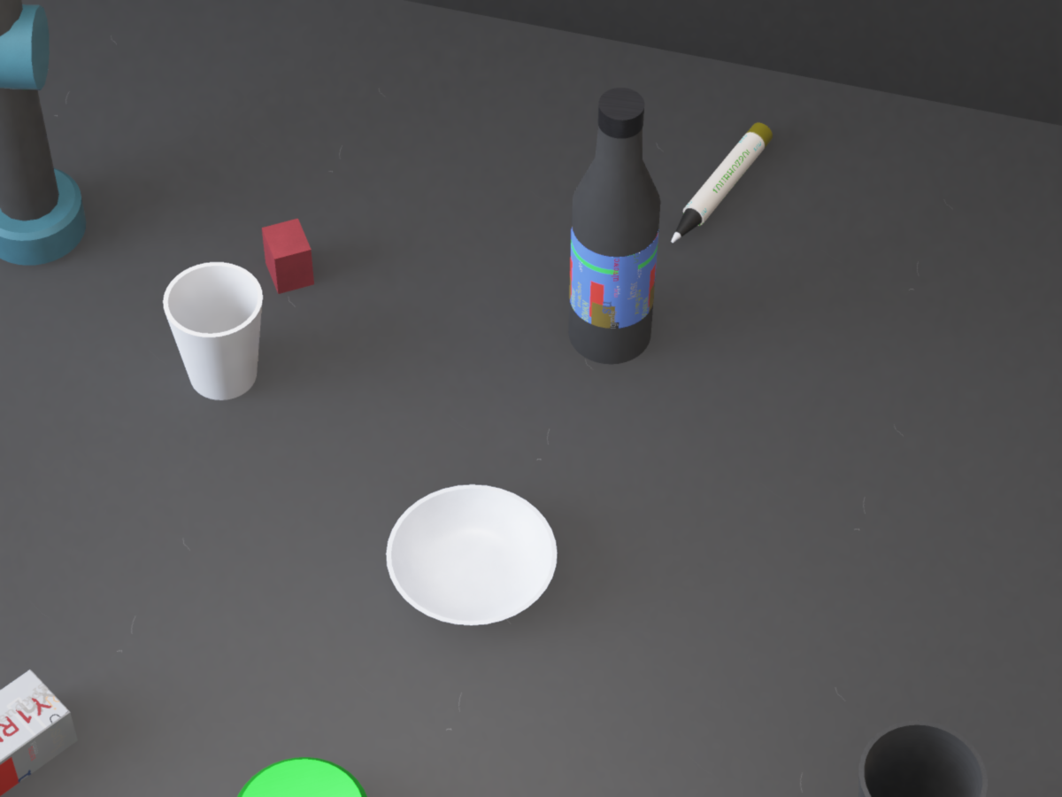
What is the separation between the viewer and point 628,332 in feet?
5.718

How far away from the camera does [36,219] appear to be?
1.802m

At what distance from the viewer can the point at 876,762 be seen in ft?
4.827

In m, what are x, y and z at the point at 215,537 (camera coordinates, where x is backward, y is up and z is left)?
(-1.670, -0.094, 0.214)

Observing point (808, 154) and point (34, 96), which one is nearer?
point (34, 96)

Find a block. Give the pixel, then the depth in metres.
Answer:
(288, 256), 1.778 metres

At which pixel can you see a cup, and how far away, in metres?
(216, 327), 1.753 metres

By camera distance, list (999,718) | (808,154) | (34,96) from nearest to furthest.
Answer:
(999,718), (34,96), (808,154)

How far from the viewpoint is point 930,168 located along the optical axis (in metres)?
1.890

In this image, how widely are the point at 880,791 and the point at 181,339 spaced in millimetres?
564

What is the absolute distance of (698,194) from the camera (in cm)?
184.8

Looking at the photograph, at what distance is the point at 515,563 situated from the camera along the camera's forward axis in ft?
5.424

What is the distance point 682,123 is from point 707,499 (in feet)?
1.188

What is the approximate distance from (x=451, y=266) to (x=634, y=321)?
0.538ft

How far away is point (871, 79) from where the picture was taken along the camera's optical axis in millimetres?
1935

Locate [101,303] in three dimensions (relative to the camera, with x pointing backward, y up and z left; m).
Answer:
(-1.798, 0.069, 0.313)

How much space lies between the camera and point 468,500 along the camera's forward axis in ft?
5.474

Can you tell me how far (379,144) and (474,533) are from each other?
14.87 inches

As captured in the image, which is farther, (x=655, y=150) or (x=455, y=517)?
(x=655, y=150)
